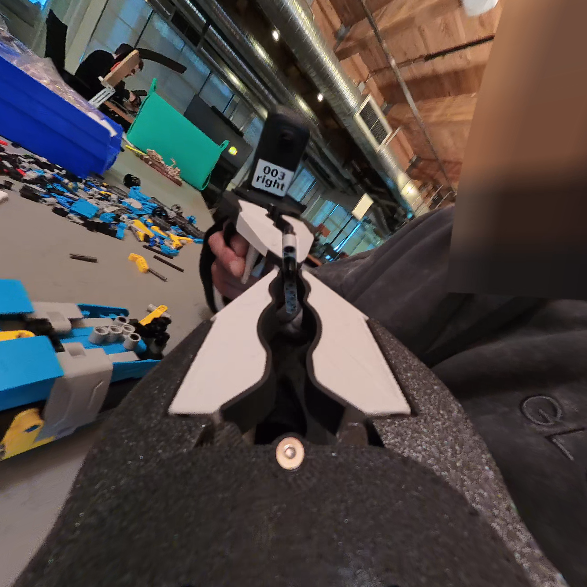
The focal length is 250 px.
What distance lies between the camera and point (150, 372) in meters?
0.07

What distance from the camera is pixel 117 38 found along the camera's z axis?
15.281 ft

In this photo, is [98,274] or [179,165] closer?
[98,274]

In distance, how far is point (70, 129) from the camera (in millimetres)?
395

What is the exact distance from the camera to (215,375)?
72mm

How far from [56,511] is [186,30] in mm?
7327

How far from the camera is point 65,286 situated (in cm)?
22.0

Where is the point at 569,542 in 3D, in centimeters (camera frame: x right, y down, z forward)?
(15.7, 14.2, 14.1)

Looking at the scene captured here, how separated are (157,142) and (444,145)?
13.973 ft

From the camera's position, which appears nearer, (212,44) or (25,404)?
(25,404)

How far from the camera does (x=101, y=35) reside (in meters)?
4.55

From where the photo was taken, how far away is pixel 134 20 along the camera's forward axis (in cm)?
463.1

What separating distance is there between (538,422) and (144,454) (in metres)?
0.25

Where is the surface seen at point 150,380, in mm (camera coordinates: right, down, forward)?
(-41, 25, 71)

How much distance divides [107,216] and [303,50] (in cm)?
397.8

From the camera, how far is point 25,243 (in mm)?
231

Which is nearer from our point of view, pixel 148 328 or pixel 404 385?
pixel 404 385

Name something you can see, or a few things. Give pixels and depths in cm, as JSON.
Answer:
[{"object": "green bag", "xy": [171, 142], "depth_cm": 124.0}, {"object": "blue bin", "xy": [47, 120], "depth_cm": 38.2}]
